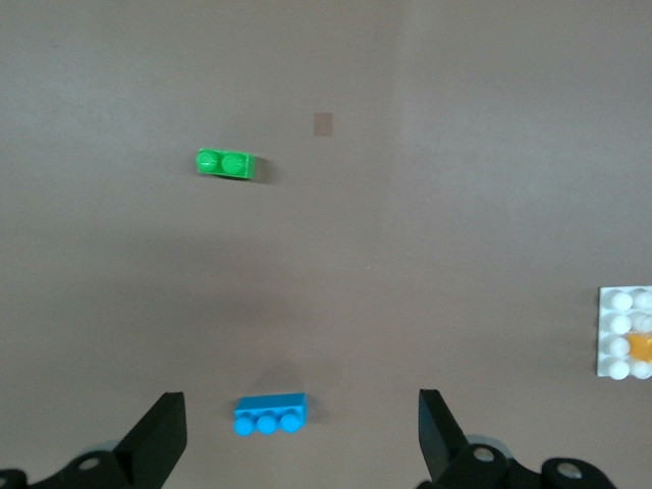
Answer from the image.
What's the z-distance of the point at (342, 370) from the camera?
56.6 centimeters.

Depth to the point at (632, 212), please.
51.7 centimeters.

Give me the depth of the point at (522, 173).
51.7 centimeters.

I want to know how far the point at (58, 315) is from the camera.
57.1 centimeters.

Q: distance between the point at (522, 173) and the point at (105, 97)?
56.4 centimeters.

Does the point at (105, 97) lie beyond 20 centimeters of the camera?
Yes.

